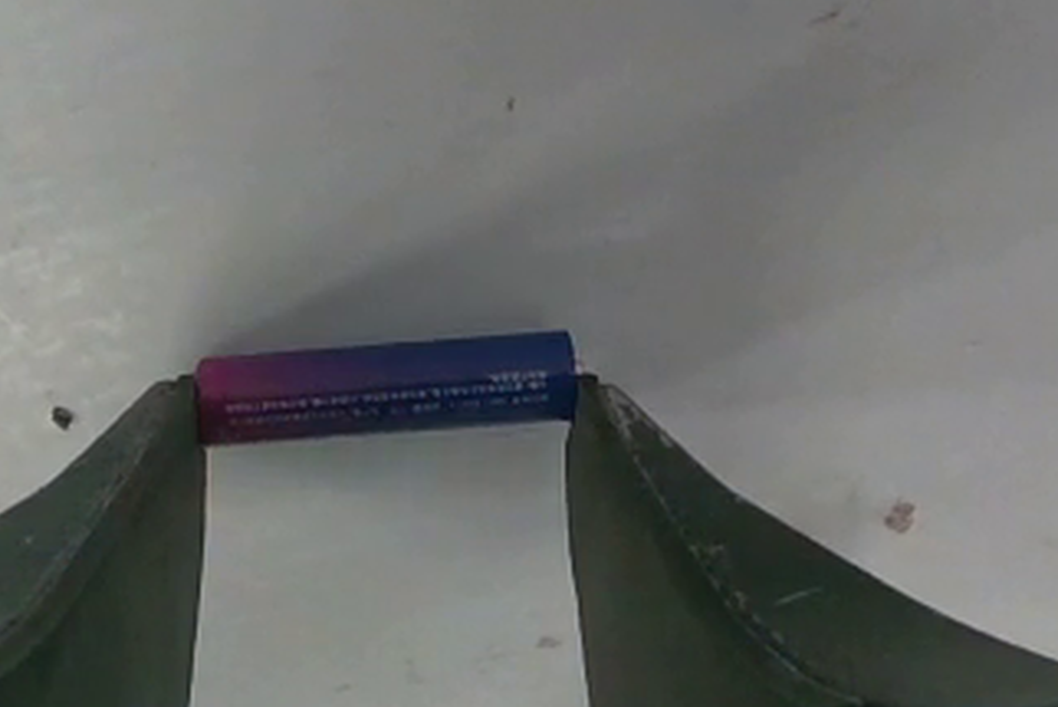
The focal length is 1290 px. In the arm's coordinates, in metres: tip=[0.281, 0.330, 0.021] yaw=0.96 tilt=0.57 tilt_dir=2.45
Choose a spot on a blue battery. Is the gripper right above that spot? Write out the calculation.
Blue battery: at (386, 386)
Going straight down, the gripper lands at: (388, 403)
Error right in the picture ≈ -0.001 m
Error up in the picture ≈ 0.004 m
Picture right, in the arm's axes = (cos(yaw), sin(yaw)) = (cos(0.96), sin(0.96)) = (0.574, 0.819)
Picture up, in the arm's axes = (-sin(yaw), cos(yaw)) = (-0.819, 0.574)
Move = error right · picture right + error up · picture up = -0.001 · (0.574, 0.819) + 0.004 · (-0.819, 0.574) = (-0.004, 0.001) m
Target = tip + move = (0.281, 0.330) + (-0.004, 0.001) = (0.277, 0.331) m
Length of the move = √((-0.004)² + 0.001²) = 0.004 m
Lined up (within 0.02 m)? 0.004 < 0.02, so yes
